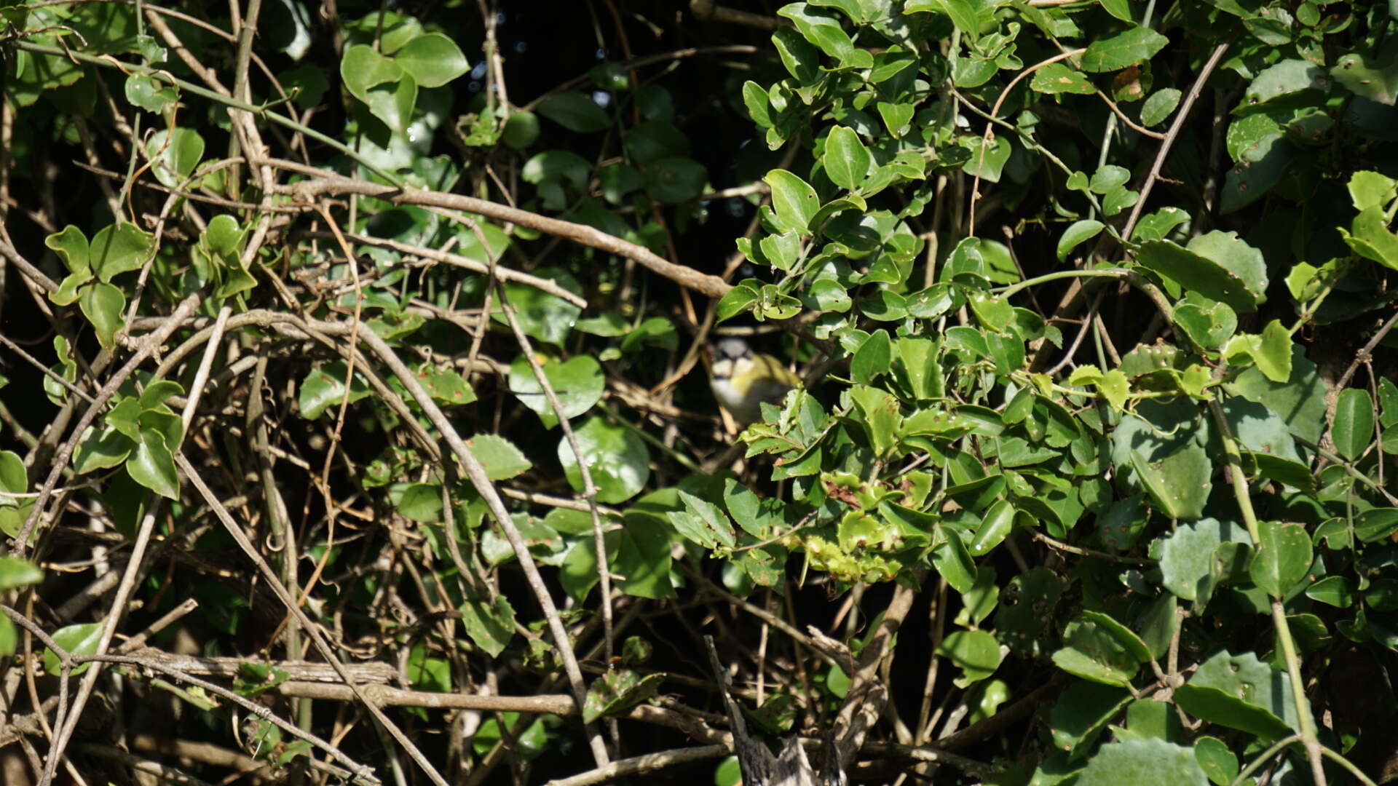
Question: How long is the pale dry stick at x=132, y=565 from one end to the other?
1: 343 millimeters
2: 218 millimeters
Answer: 1

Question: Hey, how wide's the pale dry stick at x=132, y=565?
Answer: 9 millimeters.

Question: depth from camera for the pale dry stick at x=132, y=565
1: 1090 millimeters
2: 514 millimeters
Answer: 1

